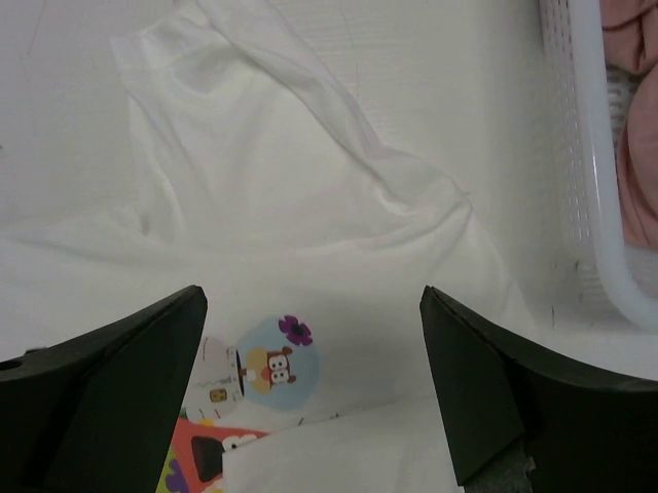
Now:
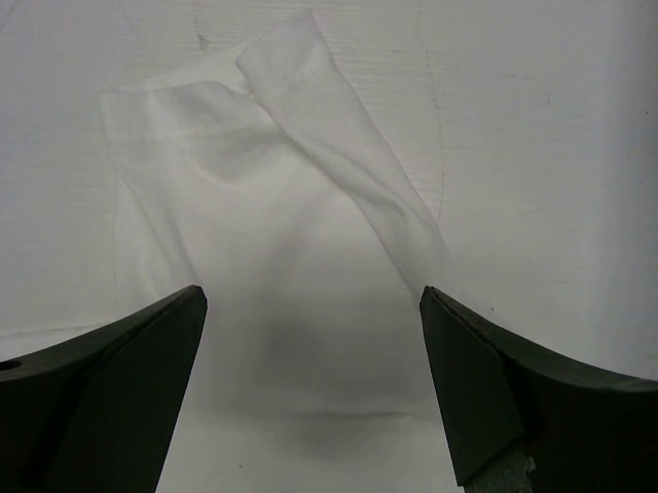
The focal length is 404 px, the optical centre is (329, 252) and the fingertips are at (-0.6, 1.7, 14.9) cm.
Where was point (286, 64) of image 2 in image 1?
out of view
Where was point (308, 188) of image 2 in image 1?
[258, 86]
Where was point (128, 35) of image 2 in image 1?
out of view
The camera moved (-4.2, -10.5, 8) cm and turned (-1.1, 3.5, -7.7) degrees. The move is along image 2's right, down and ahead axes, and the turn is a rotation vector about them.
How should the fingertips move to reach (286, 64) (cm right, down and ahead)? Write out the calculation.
Same point in image 1: out of view, so can't triangulate
Depth by eye ≈ 21.2 cm
Right of the camera = (x - centre x) × depth / focal length = (286 - 329) × 21.2 / 404 = -2.3 cm
Down from the camera = (y - centre y) × depth / focal length = (64 - 252) × 21.2 / 404 = -9.9 cm
From the fingertips = (right, down, depth) - fingertips = (-2.3, -9.9, 21.2) - (-0.6, 1.7, 14.9) = (-1.7, -11.6, 6.3) cm
Between the fingers? no
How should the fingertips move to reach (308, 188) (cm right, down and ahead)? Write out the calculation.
Same point in image 1: (258, 86)
Lens distortion: small
Corrected for the turn = (258, 86) rotated by (1.1, -3.5, 7.7) degrees = (256, 65)
Parallax in y = 65 - 188 = -123 px
Pixels from centre = 65 - 252 = -187 px
Depth = (focal length × move down - pixels from centre × move ahead) / parallax = (404 × (-10.5) - (-187) × 8) / (-123) = (-4242 - (-1496)) / (-123) = -2746 / (-123) = 22.3 cm
Right of the camera = (x - centre x) × depth / focal length = (308 - 329) × 22.3 / 404 = -1.2 cm
Down from the camera = (y - centre y) × depth / focal length = (188 - 252) × 22.3 / 404 = -3.5 cm
From the fingertips = (right, down, depth) - fingertips = (-1.2, -3.5, 22.3) - (-0.6, 1.7, 14.9) = (-0.6, -5.2, 7.4) cm
Between the fingers? no
